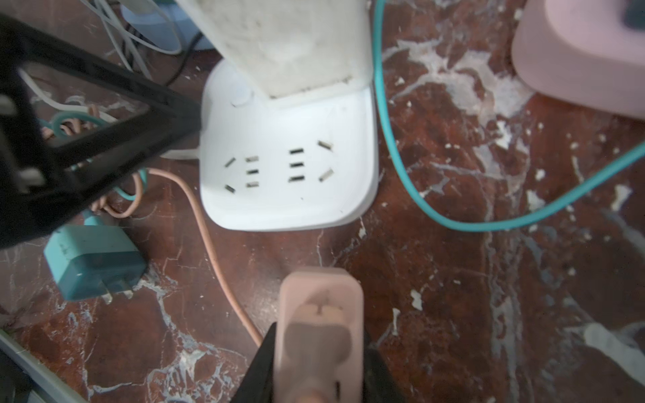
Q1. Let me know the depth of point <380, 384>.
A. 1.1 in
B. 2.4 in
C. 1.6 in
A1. B. 2.4 in

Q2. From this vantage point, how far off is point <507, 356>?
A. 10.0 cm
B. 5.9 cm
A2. A. 10.0 cm

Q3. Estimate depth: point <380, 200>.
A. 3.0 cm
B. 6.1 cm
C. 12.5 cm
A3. C. 12.5 cm

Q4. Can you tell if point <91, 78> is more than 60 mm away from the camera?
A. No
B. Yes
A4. B. Yes

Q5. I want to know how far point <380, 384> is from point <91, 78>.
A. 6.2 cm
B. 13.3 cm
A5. B. 13.3 cm

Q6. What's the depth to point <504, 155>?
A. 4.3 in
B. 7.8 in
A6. A. 4.3 in

